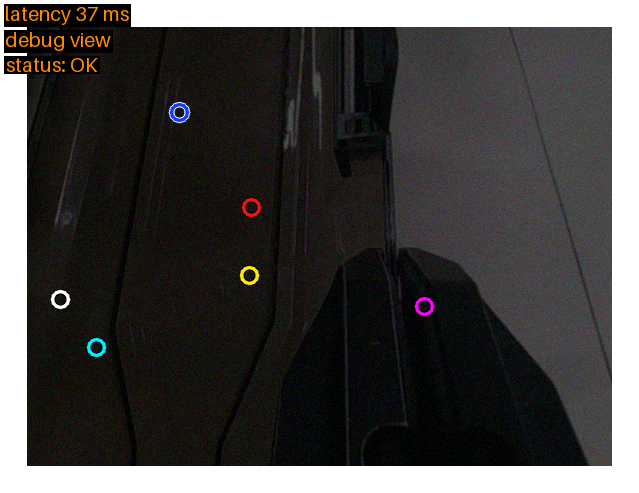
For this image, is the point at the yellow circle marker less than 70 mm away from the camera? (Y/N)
N

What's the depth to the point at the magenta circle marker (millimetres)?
75

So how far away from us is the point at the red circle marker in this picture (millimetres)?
161

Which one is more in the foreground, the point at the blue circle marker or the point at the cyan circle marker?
point at the cyan circle marker

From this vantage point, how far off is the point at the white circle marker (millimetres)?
149

